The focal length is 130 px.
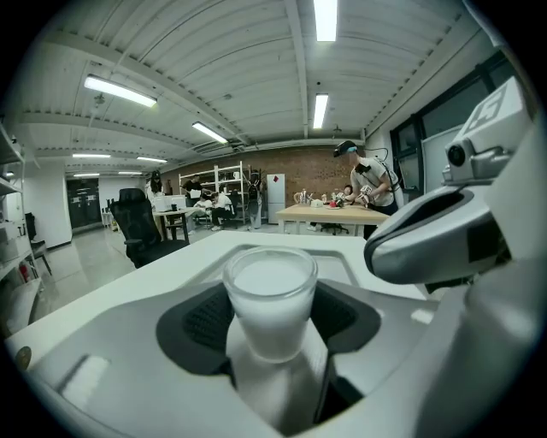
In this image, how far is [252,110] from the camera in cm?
224.2

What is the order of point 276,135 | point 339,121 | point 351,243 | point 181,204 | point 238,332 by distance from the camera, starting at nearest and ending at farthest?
point 238,332, point 351,243, point 181,204, point 339,121, point 276,135

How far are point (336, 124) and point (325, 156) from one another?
97.4cm

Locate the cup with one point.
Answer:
[270, 287]

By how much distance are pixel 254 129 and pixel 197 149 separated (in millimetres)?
2080

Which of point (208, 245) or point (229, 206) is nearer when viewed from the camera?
point (208, 245)

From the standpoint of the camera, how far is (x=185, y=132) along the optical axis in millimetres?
2676

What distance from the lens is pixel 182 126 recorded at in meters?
2.37

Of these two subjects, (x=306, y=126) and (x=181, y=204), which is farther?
(x=306, y=126)

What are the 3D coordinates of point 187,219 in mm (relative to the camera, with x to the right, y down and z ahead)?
(-2126, 31, 2864)

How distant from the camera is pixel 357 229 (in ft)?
5.34

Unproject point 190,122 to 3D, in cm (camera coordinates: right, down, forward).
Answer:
(-195.3, -224.7, 231.1)

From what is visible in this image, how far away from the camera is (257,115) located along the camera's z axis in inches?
95.23

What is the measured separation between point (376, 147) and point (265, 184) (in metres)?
3.20

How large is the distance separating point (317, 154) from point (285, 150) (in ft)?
3.17

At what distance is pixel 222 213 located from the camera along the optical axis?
308.5cm

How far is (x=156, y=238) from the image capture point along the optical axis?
1095mm

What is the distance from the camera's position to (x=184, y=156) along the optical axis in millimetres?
4130
